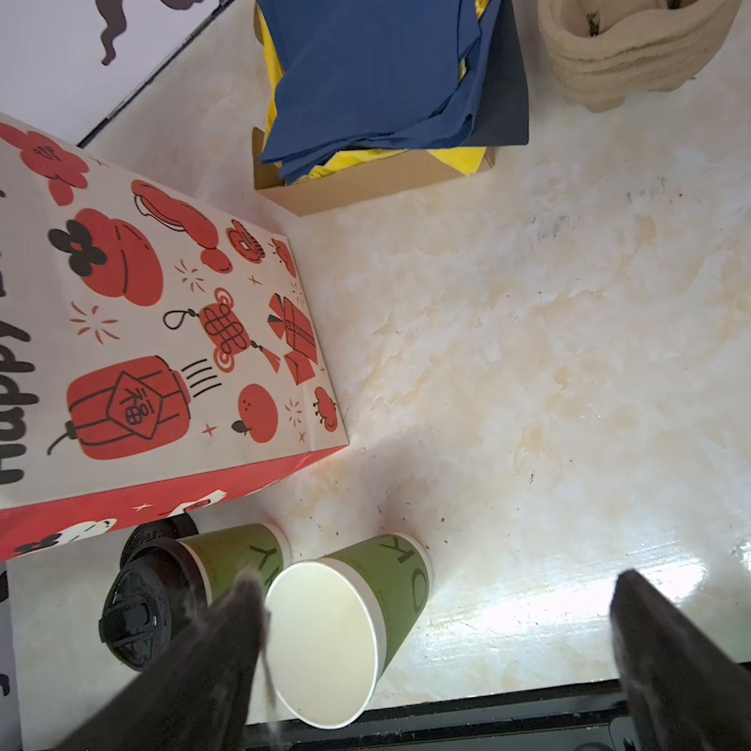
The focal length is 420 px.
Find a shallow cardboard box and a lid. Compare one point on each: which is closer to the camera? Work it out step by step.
Shallow cardboard box: pixel (379, 178), depth ≈ 35.5 cm
Lid: pixel (149, 596), depth ≈ 29.8 cm
Comparison: 29.8 < 35.5
Closer to the camera: lid
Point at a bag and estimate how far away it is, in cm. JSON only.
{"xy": [62, 259], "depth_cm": 20.9}
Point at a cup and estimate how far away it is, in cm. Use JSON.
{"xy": [346, 603], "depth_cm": 24.9}
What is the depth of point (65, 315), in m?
0.199
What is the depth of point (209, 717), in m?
0.078
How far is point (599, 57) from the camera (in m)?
0.238
